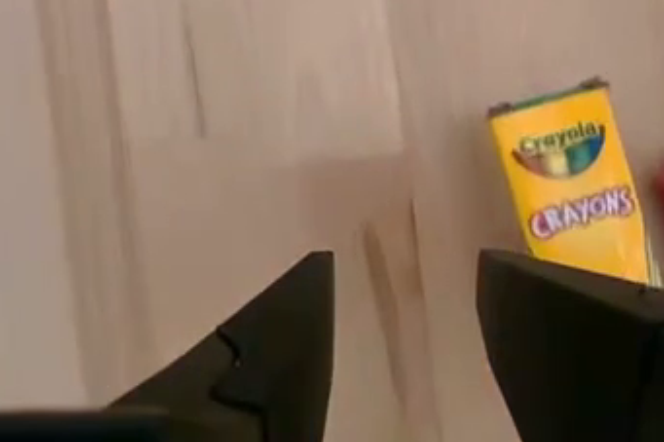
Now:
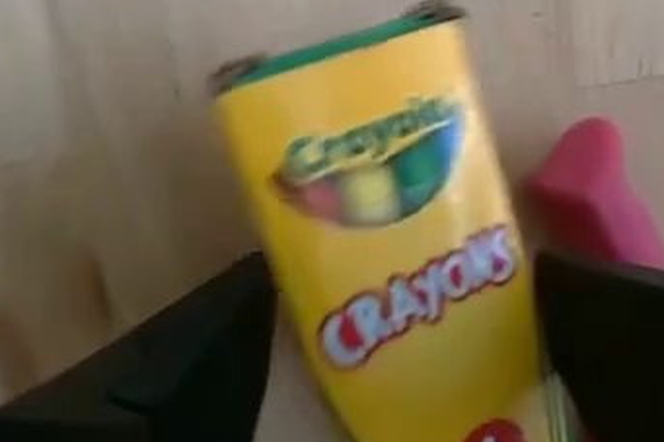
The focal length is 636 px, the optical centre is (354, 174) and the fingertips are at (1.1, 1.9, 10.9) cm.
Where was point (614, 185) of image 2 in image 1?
out of view
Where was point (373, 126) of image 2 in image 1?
[559, 133]
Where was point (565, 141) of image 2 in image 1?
out of view
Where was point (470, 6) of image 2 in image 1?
[611, 80]
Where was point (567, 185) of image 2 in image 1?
out of view
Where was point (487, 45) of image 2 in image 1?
[622, 101]
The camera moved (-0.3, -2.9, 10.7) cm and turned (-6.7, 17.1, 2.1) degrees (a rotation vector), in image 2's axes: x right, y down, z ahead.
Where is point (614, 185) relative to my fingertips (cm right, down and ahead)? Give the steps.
Match in image 1: out of view, so can't triangulate
Depth by eye ≈ 11.7 cm
Right of the camera = (x − centre x) × depth ÷ focal length = (614 − 354) × 11.7 ÷ 636 = 4.8 cm
Down from the camera = (y − centre y) × depth ÷ focal length = (185 − 174) × 11.7 ÷ 636 = 0.2 cm
Offset = (right, down, depth) − fingertips = (4.8, 0.2, 11.7) − (1.1, 1.9, 10.9) = (3.7, -1.7, 0.8) cm
Between the fingers? maybe
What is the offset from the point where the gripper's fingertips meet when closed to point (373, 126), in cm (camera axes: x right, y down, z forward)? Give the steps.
Match in image 1: (559, 133)
Lens distortion: small
Without the rotation = (559, 133) rotated by (6.7, -17.1, -2.1) degrees = (361, 57)
Disparity in y = 57 − 126 = -69 px
Pixels from centre = 57 − 174 = -117 px
Depth = (focal length × move down − pixels from centre × move ahead) ÷ disparity = (636 × (-2.9) − (-117) × 10.7) ÷ (-69) = (-1844.4 − (-1251.9)) ÷ (-69) = -592.5 ÷ (-69) = 8.6 cm
Right of the camera = (x − centre x) × depth ÷ focal length = (373 − 354) × 8.6 ÷ 636 = 0.3 cm
Down from the camera = (y − centre y) × depth ÷ focal length = (126 − 174) × 8.6 ÷ 636 = -0.6 cm
Offset = (right, down, depth) − fingertips = (0.3, -0.6, 8.6) − (1.1, 1.9, 10.9) = (-0.8, -2.5, -2.3) cm
Between the fingers? no
